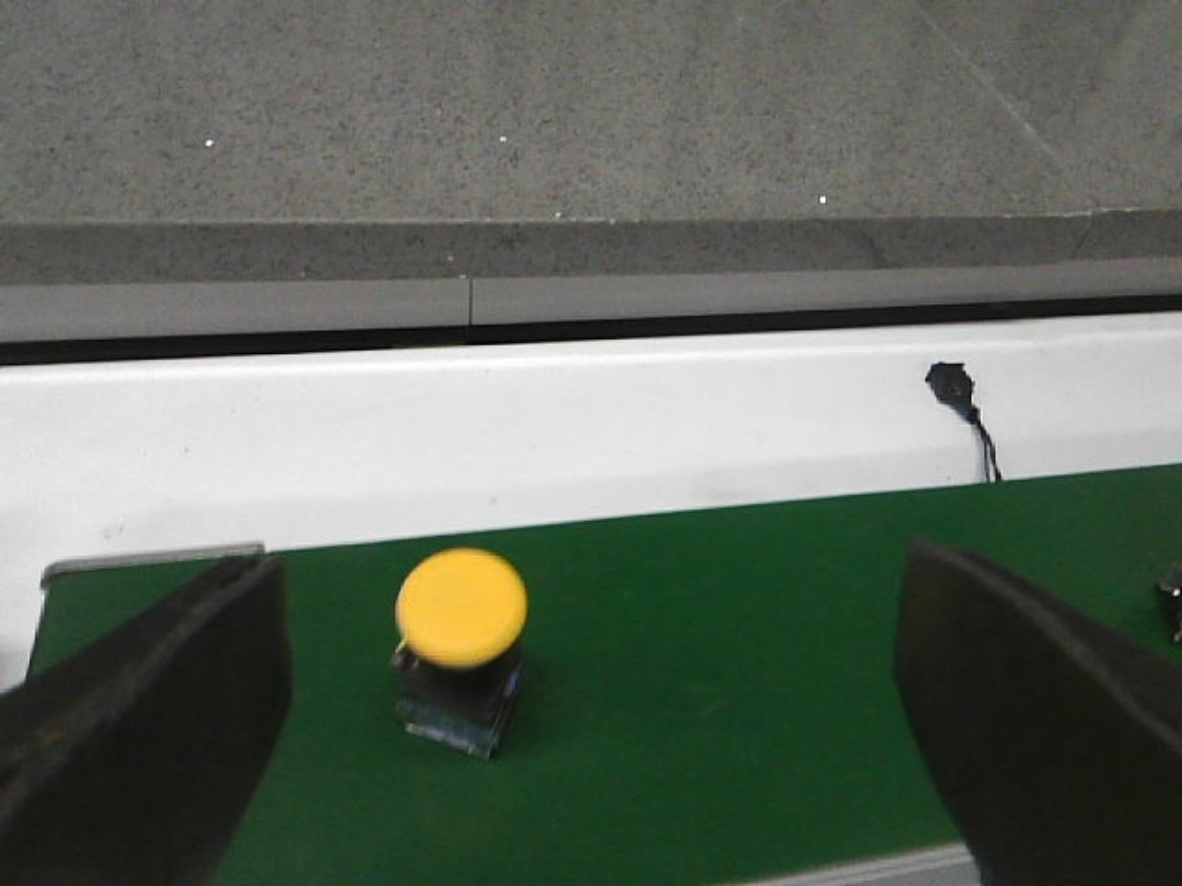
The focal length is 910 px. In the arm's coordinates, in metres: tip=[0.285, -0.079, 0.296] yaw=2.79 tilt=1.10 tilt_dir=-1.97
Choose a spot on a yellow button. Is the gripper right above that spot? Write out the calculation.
Yellow button: pixel (460, 646)
Spot straight below the gripper: below the picture
Offset right in the picture ≈ -0.021 m
Offset up in the picture ≈ 0.071 m
Picture right, in the arm's axes = (cos(yaw), sin(yaw)) = (cos(2.79), sin(2.79)) = (-0.939, 0.344)
Picture up, in the arm's axes = (-sin(yaw), cos(yaw)) = (-0.344, -0.939)
Move = offset right × picture right + offset up × picture up = -0.021 × (-0.939, 0.344) + 0.071 × (-0.344, -0.939) = (-0.005, -0.074) m
Target = tip + move = (0.285, -0.079) + (-0.005, -0.074) = (0.280, -0.153) m
Length of the move = √((-0.005)² + (-0.074)²) = 0.074 m
Lined up (within 0.02 m)? 0.074 ≥ 0.02, so no
